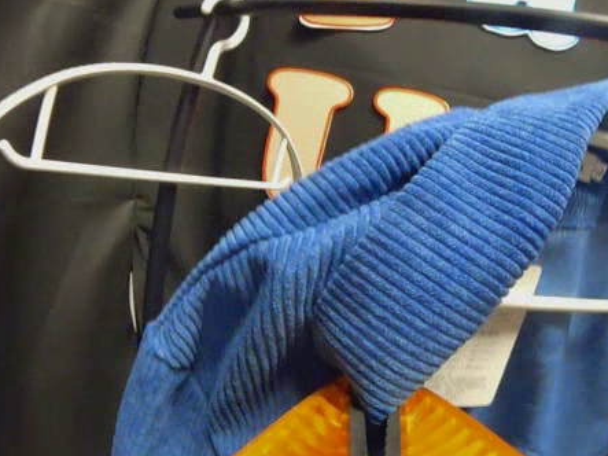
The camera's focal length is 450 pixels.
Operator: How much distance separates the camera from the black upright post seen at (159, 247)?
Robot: approx. 37 cm
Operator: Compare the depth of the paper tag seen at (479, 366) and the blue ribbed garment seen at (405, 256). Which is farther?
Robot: the paper tag
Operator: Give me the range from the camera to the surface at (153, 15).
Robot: approx. 74 cm
